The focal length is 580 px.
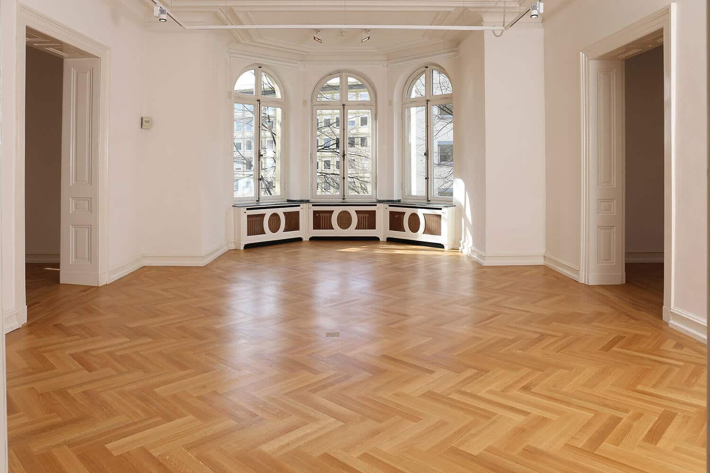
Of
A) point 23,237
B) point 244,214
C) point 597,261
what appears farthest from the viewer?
point 244,214

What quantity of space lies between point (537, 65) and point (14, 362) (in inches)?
264

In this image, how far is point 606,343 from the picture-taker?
409 cm

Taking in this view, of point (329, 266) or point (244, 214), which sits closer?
point (329, 266)

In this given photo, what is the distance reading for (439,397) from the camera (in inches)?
121

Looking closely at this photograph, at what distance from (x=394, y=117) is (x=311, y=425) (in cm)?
869

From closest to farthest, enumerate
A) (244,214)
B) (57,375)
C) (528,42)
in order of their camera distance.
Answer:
(57,375)
(528,42)
(244,214)

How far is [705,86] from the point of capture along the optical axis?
423 cm

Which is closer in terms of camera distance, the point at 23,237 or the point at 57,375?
the point at 57,375

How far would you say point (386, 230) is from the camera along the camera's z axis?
10828 mm

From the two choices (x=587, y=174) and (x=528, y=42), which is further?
(x=528, y=42)

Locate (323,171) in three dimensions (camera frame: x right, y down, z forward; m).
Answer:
(-0.59, -1.24, 11.09)

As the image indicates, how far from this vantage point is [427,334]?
14.2 feet

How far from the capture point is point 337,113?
36.2ft

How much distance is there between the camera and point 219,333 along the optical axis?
172 inches

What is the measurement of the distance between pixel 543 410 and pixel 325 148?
8.71 metres

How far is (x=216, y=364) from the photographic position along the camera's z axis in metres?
3.61

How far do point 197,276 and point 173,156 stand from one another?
5.89 ft

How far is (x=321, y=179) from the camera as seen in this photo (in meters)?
11.1

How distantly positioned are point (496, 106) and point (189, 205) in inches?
168

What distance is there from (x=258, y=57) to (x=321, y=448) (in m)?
8.69

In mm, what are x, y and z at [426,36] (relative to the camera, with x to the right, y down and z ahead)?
(1159, -3240, 9375)

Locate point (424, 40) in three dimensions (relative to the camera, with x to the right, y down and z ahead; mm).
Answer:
(1153, -3261, 9641)
